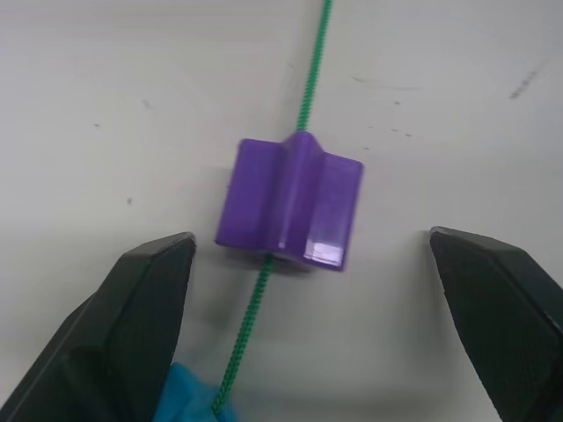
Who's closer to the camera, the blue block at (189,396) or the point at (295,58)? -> The blue block at (189,396)
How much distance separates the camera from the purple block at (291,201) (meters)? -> Approximately 0.081 m
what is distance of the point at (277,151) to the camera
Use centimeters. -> Approximately 9.2 cm
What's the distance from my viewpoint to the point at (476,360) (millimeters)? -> Approximately 77 mm
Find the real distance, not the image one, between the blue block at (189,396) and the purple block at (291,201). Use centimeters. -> Approximately 5.0 cm
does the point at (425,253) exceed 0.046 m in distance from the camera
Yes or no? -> Yes
